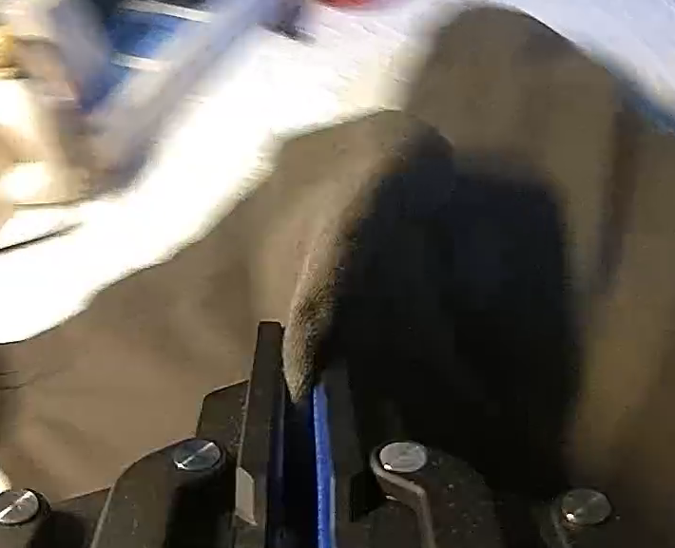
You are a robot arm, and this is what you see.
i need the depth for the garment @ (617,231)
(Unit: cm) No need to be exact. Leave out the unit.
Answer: 16
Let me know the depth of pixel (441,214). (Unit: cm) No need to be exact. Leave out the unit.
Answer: 17
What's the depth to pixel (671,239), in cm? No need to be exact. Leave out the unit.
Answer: 16
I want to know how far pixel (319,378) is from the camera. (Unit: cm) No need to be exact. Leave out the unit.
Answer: 10
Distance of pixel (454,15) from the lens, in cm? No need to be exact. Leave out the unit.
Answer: 22
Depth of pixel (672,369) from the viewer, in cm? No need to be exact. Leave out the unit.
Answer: 14
